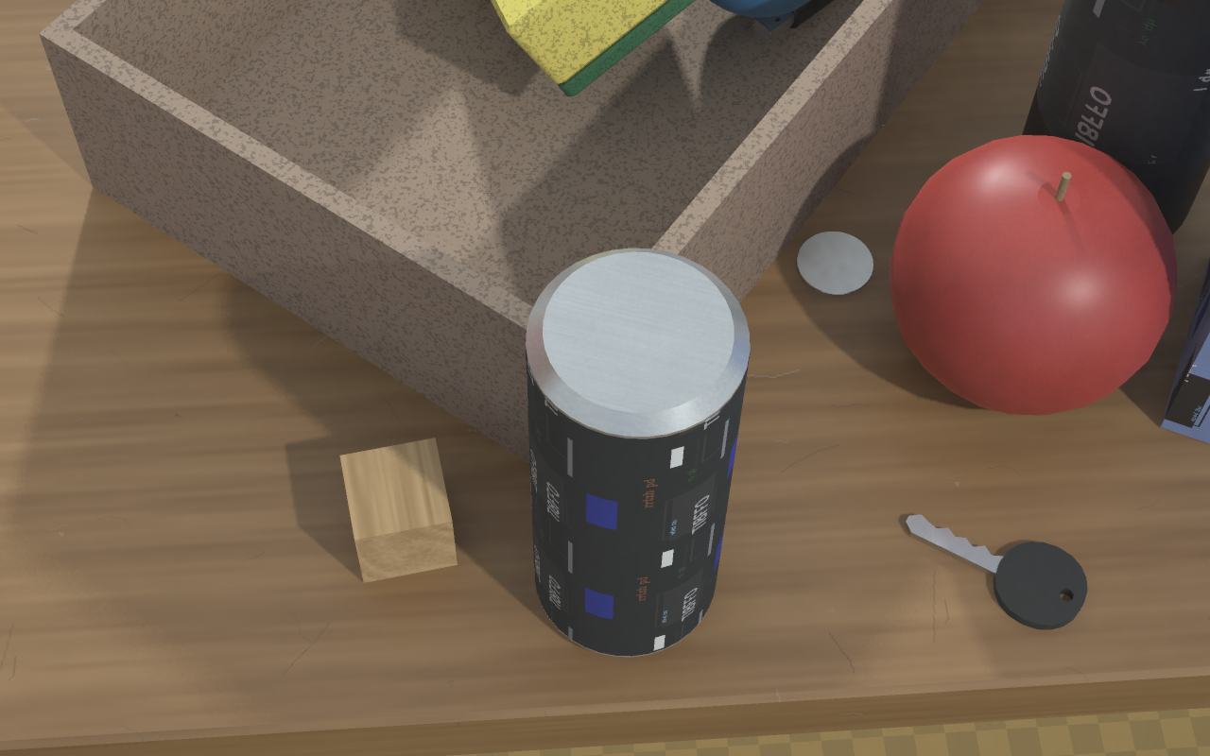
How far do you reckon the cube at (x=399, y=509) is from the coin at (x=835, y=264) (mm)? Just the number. 171
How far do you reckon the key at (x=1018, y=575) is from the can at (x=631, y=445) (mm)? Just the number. 171
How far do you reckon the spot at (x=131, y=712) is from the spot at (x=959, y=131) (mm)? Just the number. 331
